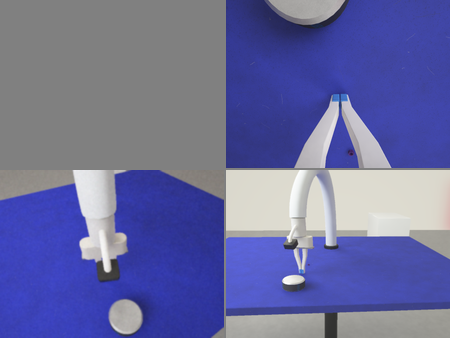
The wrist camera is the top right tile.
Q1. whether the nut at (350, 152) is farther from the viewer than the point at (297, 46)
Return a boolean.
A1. True

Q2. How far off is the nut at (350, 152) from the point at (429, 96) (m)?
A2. 0.16 m.

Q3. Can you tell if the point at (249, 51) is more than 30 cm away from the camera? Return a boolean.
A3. False

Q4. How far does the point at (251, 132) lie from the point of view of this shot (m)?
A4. 0.19 m.

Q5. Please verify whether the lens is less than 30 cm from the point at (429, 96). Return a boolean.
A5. True

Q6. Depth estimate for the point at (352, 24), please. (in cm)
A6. 12 cm.

